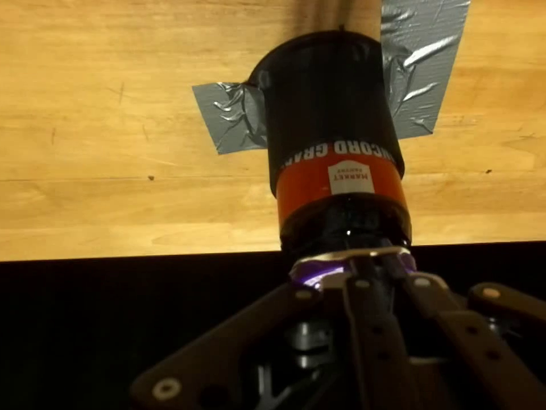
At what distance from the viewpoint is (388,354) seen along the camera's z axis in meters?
0.088

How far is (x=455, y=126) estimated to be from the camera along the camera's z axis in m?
0.310

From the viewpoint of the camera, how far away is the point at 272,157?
9.10 inches

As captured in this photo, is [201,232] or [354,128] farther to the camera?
[201,232]

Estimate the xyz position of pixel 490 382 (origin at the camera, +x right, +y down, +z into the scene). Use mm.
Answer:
(41, 34, 77)

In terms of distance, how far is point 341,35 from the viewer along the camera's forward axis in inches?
9.22

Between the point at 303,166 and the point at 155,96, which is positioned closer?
the point at 303,166

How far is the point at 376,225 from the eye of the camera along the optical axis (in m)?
0.188

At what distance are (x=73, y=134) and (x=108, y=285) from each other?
0.362 meters

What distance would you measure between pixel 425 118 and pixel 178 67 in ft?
0.573

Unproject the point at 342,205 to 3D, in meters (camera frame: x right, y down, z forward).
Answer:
(0.032, 0.000, 0.190)

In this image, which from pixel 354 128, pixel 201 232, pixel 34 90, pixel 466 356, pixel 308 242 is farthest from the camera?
pixel 201 232

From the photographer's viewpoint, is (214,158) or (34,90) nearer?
(34,90)

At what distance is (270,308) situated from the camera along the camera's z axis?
0.370 feet

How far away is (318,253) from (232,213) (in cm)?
22.9

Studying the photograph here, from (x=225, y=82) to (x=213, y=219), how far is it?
17.9 cm

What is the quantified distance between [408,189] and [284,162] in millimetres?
207

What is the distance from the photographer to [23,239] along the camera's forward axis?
0.426 metres

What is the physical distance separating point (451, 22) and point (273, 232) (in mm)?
269

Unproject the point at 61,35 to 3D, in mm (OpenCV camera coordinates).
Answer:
(-112, -90, 229)

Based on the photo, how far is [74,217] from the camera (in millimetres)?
396

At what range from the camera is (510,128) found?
1.035ft

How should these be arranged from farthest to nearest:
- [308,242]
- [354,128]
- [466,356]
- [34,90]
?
[34,90] > [354,128] > [308,242] > [466,356]
